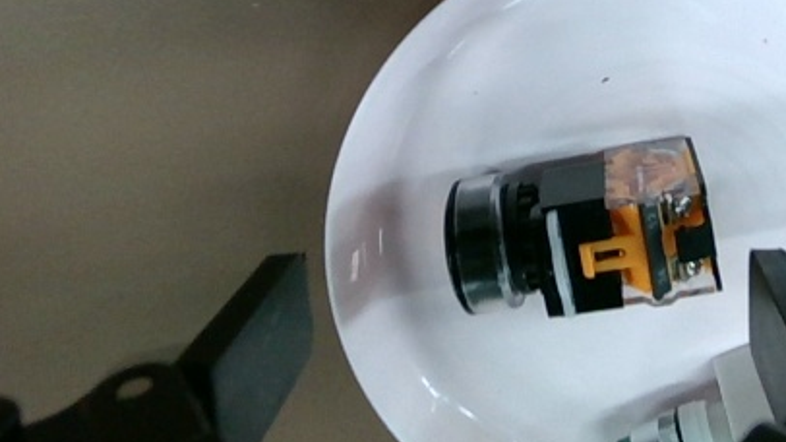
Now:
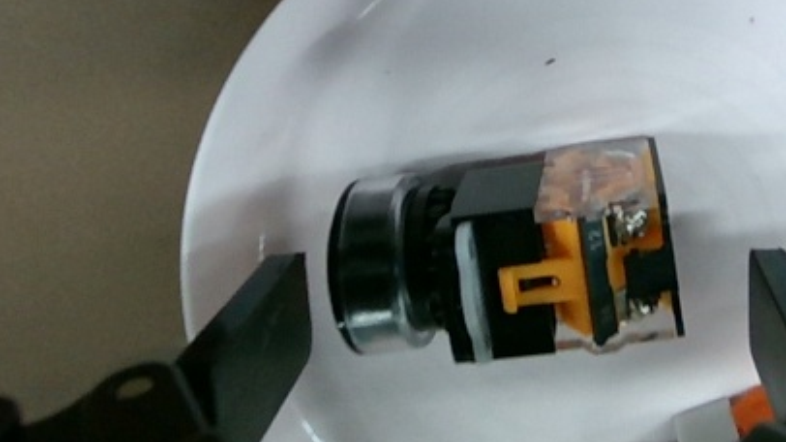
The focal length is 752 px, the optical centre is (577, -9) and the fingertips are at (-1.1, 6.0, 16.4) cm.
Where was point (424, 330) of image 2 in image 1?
[520, 294]
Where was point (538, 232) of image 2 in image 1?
[607, 216]
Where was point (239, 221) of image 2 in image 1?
[362, 218]
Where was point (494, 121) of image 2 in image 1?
[562, 127]
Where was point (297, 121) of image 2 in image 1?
[406, 135]
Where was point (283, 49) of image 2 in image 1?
[393, 82]
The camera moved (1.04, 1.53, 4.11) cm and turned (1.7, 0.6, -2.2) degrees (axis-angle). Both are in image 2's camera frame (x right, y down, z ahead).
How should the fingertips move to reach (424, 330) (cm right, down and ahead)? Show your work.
Match in image 1: (520, 294)
Lens distortion: small
Corrected for the turn = (520, 294) rotated by (-1.7, -0.6, 2.2) degrees = (499, 318)
Shift in x = 499 - 424 = 75 px
Pixels from centre = 499 - 577 = -78 px
Depth = (focal length × move right - pixels from centre × move ahead) / shift = (752 × 1.04 - (-78) × 4.11) / 75 = (782.08 - (-320.58)) / 75 = 1102.66 / 75 = 14.7 cm
Right of the camera = (x - centre x) × depth / focal length = (424 - 577) × 14.7 / 752 = -3.0 cm
Down from the camera = (y - centre y) × depth / focal length = (330 - (-9)) × 14.7 / 752 = 6.6 cm
From the fingertips = (right, down, depth) - fingertips = (-3.0, 6.6, 14.7) - (-1.1, 6.0, 16.4) = (-1.9, 0.6, -1.7) cm
Would the fingertips close on that exact spot? yes
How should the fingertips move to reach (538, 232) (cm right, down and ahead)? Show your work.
Match in image 1: (607, 216)
Lens distortion: small
Corrected for the turn = (607, 216) rotated by (-1.7, -0.6, 2.2) degrees = (590, 241)
Shift in x = 590 - 538 = 52 px
Pixels from centre = 590 - 577 = 13 px
Depth = (focal length × move right - pixels from centre × move ahead) / shift = (752 × 1.04 - 13 × 4.11) / 52 = (782.08 - 53.43) / 52 = 728.65 / 52 = 14.0 cm
Right of the camera = (x - centre x) × depth / focal length = (538 - 577) × 14.0 / 752 = -0.7 cm
Down from the camera = (y - centre y) × depth / focal length = (232 - (-9)) × 14.0 / 752 = 4.5 cm
From the fingertips = (right, down, depth) - fingertips = (-0.7, 4.5, 14.0) - (-1.1, 6.0, 16.4) = (0.4, -1.5, -2.4) cm
Would the fingertips close on that exact spot? maybe
